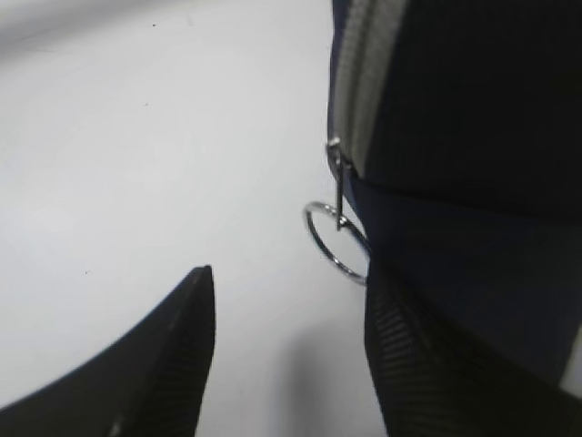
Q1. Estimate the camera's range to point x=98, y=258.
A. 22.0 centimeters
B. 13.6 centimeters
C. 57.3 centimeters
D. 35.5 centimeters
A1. A.

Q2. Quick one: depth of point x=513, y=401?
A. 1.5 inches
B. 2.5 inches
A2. B.

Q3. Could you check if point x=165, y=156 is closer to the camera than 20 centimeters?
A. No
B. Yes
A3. A.

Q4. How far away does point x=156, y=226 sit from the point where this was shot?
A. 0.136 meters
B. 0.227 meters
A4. B.

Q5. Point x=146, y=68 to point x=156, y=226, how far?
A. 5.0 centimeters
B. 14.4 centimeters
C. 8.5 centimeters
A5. B.

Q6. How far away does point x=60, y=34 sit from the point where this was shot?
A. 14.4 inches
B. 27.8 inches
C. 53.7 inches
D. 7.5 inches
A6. A.

